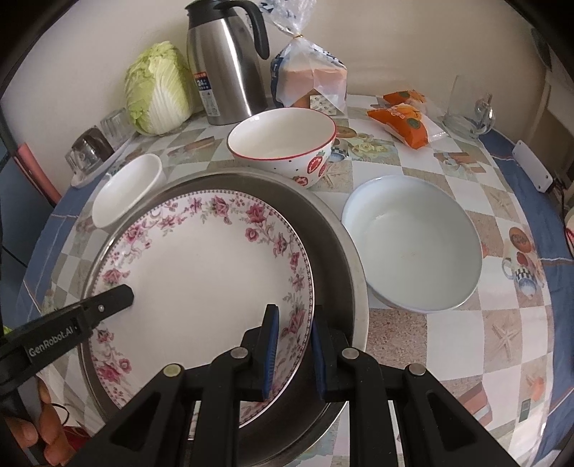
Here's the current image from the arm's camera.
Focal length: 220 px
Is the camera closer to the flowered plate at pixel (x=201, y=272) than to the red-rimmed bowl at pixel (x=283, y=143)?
yes
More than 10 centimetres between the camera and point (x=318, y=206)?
yes
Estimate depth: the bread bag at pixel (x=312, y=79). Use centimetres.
~24.9 centimetres
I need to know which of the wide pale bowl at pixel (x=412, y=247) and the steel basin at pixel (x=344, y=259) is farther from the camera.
the wide pale bowl
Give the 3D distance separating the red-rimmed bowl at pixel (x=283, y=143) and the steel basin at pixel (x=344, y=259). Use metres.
~0.199 metres
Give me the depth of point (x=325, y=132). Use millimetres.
~207 millimetres
